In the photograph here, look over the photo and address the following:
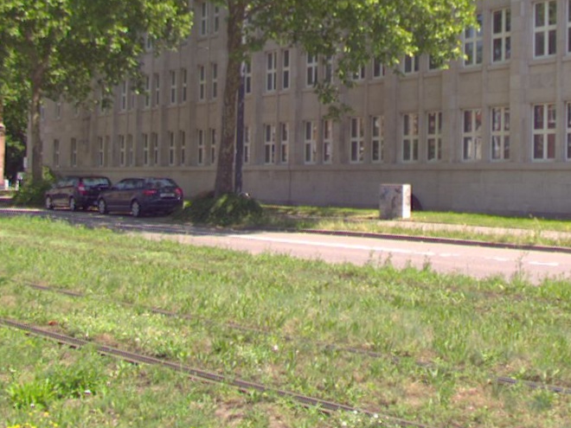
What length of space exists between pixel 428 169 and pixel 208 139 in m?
17.3

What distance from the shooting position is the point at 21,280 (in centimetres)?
1076

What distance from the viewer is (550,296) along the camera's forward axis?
10220 mm

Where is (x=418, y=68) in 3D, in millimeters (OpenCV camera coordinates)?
(5300, -5634, 33785)

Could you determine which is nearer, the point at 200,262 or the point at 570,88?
the point at 200,262

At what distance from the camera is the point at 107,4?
23153 mm

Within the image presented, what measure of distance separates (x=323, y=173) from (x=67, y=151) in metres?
29.5

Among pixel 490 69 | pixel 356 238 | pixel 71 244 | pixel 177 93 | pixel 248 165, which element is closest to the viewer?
pixel 71 244

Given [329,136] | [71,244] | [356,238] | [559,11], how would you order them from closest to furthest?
[71,244] < [356,238] < [559,11] < [329,136]

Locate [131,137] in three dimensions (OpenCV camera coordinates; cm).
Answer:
(-957, -469, 5423)

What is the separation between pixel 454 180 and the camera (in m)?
31.9

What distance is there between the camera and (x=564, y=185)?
1102 inches

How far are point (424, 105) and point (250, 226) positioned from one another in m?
12.1

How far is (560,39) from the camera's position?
1115 inches

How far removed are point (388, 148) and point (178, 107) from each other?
60.2ft

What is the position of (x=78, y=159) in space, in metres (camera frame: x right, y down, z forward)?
(-14.30, -3.71, 60.51)

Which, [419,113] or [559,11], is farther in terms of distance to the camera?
[419,113]

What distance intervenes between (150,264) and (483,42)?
79.5 feet

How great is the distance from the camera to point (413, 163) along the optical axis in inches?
1351

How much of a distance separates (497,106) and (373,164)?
700cm

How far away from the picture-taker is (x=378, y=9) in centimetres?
2379

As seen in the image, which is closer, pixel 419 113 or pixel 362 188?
pixel 419 113

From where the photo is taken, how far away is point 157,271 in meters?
11.2
